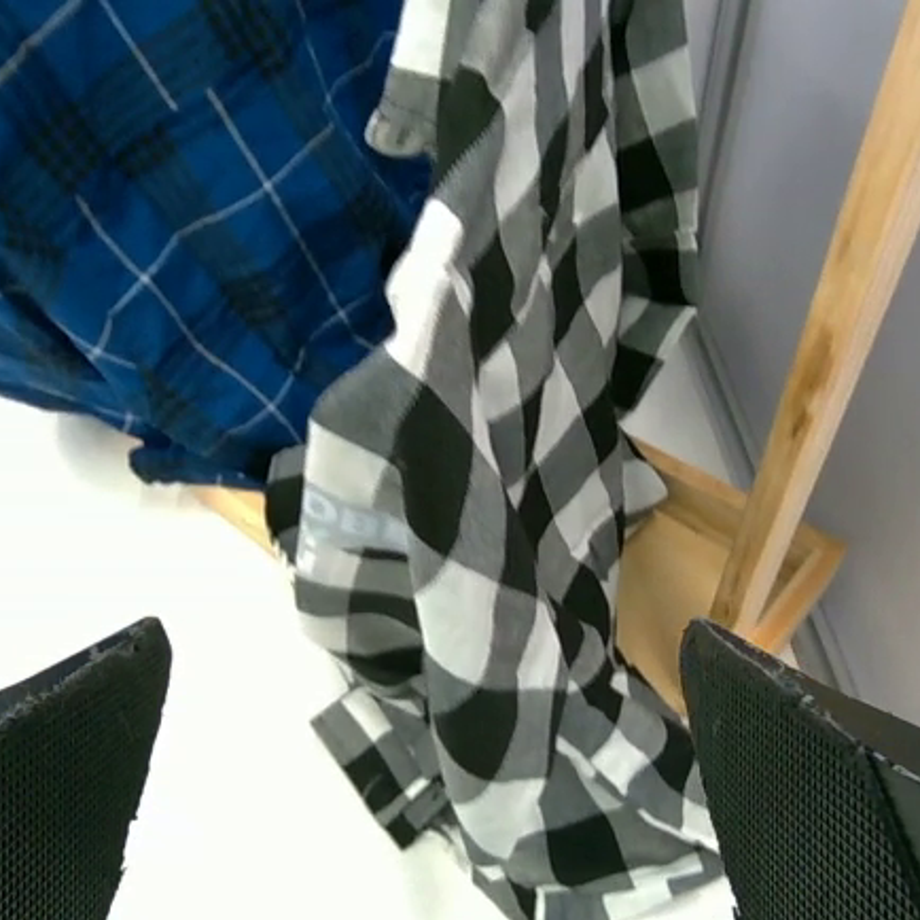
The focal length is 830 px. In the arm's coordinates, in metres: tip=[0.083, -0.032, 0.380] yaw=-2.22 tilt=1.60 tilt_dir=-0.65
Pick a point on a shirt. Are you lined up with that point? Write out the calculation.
Shirt: pixel (456, 499)
Going straight down, the gripper lands: below the image
Offset right in the image ≈ 0.006 m
Offset up in the image ≈ 0.078 m
Image right, in the arm's axes = (cos(yaw), sin(yaw)) = (cos(-2.22), sin(-2.22)) = (-0.605, -0.797)
Image up, in the arm's axes = (-sin(yaw), cos(yaw)) = (0.797, -0.605)
Move = offset right * image right + offset up * image up = 0.006 * (-0.605, -0.797) + 0.078 * (0.797, -0.605) = (0.059, -0.052) m
New position = tip + move = (0.083, -0.032) + (0.059, -0.052) = (0.142, -0.084) m
Distance to move = sqrt(0.059^2 + (-0.052)^2) = 0.079 m
Lined up (within 0.02 m)? 0.079 >= 0.02, so no
